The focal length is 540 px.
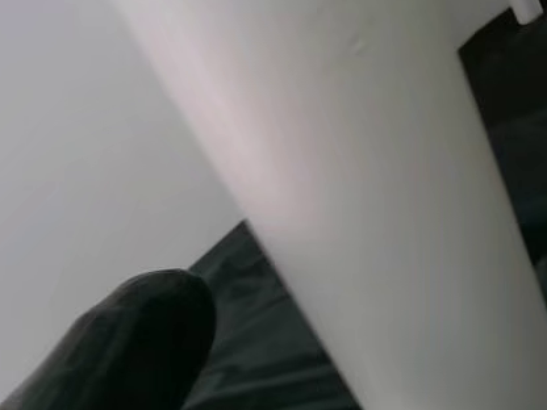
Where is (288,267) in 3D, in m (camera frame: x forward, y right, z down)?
(0.068, 0.002, 0.008)

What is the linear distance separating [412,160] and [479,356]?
0.086ft

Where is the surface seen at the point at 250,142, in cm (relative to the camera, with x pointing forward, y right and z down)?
(6.1, -0.2, -0.7)

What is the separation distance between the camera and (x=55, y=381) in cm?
6.2

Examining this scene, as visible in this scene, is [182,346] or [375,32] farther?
[182,346]

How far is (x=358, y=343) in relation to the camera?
6.7 cm

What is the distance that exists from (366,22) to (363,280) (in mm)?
29

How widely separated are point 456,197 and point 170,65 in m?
0.036

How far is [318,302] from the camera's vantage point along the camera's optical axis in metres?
0.068

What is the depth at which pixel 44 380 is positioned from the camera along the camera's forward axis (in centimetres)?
6.2

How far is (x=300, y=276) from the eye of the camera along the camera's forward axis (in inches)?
2.66

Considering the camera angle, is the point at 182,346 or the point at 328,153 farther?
the point at 182,346

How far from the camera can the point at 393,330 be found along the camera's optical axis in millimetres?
64

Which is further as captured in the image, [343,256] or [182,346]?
[182,346]

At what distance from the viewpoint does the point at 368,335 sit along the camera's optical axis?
6.6cm

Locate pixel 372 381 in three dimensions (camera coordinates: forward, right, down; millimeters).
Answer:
(70, 13, 24)

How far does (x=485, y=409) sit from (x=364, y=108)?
0.041m

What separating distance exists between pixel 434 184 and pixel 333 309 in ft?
0.066

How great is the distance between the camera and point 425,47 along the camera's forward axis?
58mm

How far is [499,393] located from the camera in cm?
6.4
